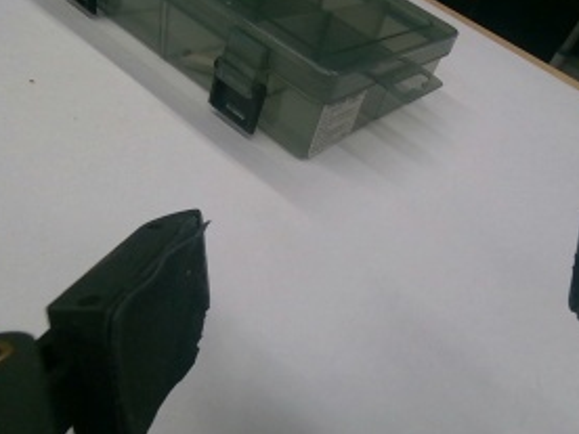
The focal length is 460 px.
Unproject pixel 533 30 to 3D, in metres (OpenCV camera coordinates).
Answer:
(0.917, -0.704, 1.587)

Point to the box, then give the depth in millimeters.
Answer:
[263,36], 188 millimeters

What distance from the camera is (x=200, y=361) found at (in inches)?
5.28

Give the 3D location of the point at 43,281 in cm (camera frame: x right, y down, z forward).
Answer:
(-7.0, 1.9, 14.2)

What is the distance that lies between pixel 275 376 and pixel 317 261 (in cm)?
4.7

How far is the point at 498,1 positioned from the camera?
1590mm

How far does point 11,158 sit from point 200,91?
88 mm

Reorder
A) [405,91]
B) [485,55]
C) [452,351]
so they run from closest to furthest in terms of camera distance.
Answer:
[452,351]
[405,91]
[485,55]

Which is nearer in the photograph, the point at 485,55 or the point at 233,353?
the point at 233,353

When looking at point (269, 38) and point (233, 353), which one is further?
point (269, 38)

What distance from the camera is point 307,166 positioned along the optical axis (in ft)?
0.678

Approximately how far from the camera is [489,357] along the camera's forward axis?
0.511 ft

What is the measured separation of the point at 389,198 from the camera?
20.5 centimetres

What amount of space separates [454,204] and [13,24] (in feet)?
0.750

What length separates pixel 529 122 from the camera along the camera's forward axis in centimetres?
30.4

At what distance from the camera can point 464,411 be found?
0.456 ft

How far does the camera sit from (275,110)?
7.94 inches

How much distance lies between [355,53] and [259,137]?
58 millimetres
